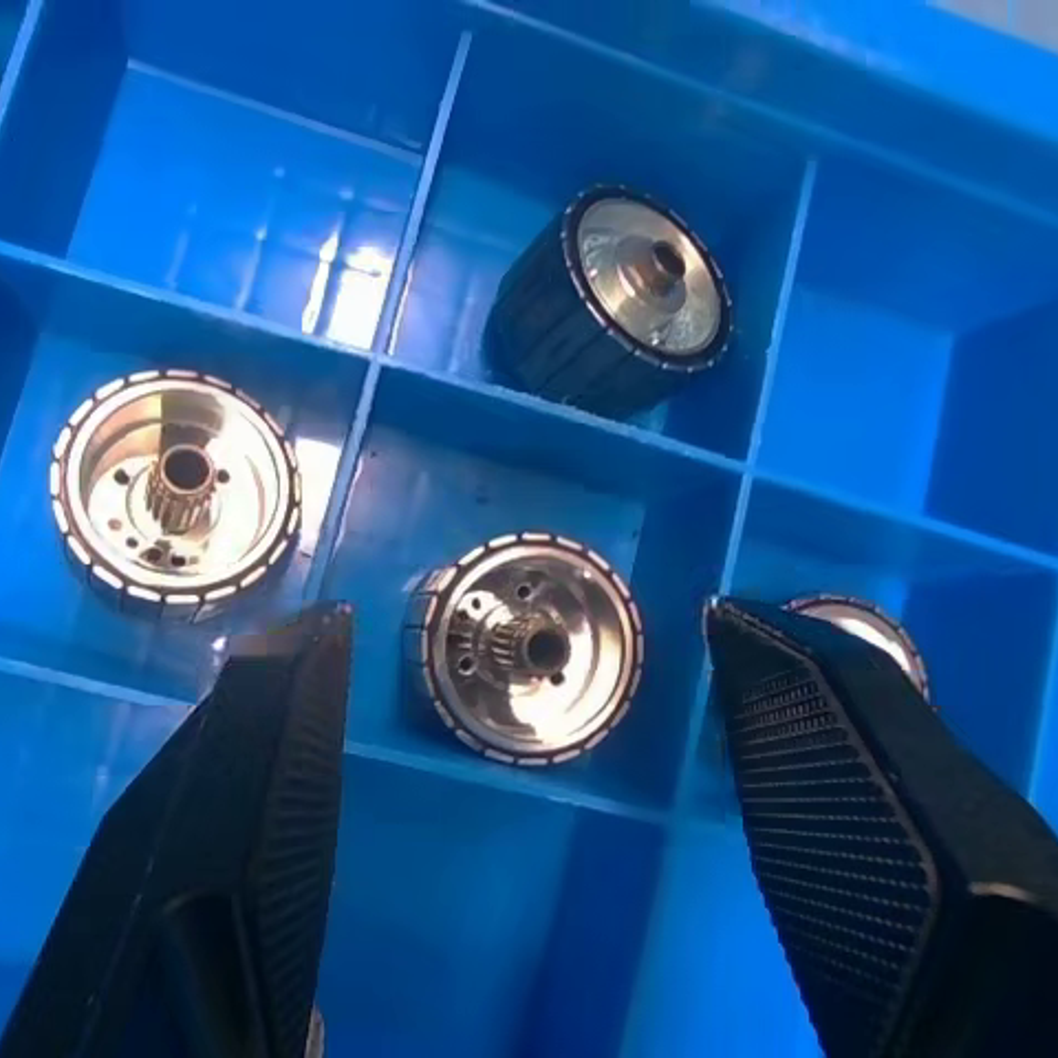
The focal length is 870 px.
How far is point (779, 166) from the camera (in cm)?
14.5
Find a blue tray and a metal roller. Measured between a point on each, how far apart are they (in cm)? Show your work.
Blue tray: pixel (263, 197), depth ≈ 16.3 cm
Metal roller: pixel (523, 633), depth ≈ 14.2 cm
Difference in the image plane ≈ 9.2 cm
Depth difference = 16.3 - 14.2 = 2.1 cm
Straight-line distance = sqrt(difference in the image plane^2 + depth difference^2) = sqrt(9.2^2 + 2.1^2) = 9.4 cm
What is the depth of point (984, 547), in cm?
14.2
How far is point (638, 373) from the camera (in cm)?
14.4
